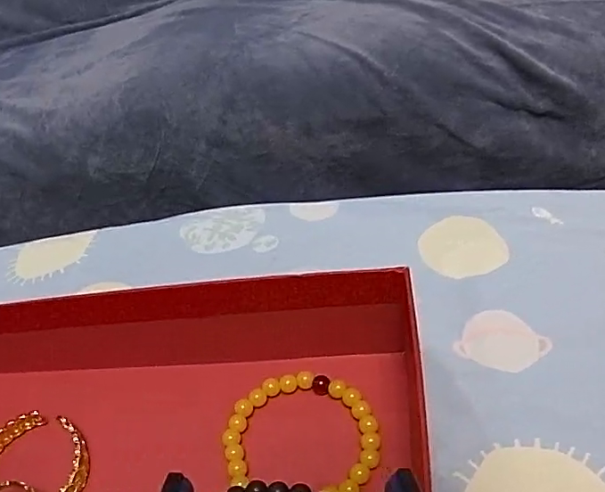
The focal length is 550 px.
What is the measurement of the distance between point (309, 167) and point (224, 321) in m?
0.533

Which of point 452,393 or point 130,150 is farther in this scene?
point 130,150

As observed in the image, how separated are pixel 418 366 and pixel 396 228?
5.50 inches

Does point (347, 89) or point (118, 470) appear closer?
point (118, 470)

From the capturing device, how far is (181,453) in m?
0.209

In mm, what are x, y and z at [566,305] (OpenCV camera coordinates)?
(124, 23, 238)

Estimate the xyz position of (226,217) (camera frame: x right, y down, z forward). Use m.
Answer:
(-0.045, -0.018, 0.332)

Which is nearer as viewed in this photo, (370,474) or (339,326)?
(370,474)

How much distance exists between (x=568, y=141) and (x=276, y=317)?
0.618m

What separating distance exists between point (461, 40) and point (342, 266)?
520 mm

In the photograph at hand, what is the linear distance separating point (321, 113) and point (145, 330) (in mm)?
523

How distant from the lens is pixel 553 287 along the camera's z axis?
0.812 ft

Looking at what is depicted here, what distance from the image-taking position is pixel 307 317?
8.73 inches

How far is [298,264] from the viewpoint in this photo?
289mm

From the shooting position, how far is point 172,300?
222 millimetres

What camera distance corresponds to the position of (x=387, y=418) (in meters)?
0.207

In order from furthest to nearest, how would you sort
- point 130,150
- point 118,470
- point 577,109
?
point 130,150 → point 577,109 → point 118,470

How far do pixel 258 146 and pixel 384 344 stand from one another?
536 mm

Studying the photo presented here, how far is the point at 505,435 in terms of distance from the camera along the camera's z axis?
19.4 centimetres

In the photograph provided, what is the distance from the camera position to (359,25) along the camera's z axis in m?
0.704

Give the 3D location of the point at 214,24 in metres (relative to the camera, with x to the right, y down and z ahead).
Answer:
(-0.128, -0.340, 0.786)

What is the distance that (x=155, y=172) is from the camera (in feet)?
2.452

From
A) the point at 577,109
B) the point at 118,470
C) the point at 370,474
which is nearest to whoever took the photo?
the point at 370,474
